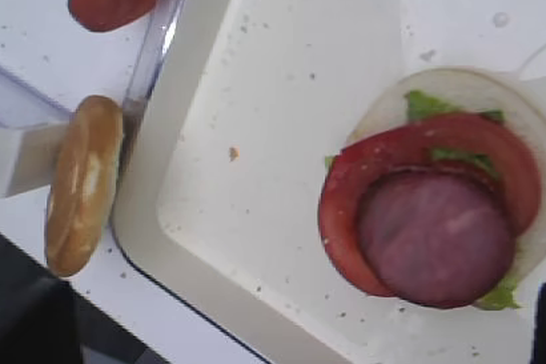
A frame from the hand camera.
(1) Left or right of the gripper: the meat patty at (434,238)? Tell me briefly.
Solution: Pretty sure it's right.
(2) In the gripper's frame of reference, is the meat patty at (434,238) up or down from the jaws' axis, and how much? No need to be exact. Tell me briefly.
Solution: It's 5 centimetres down.
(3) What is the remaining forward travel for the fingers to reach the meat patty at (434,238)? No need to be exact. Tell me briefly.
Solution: Estimated 12 centimetres.
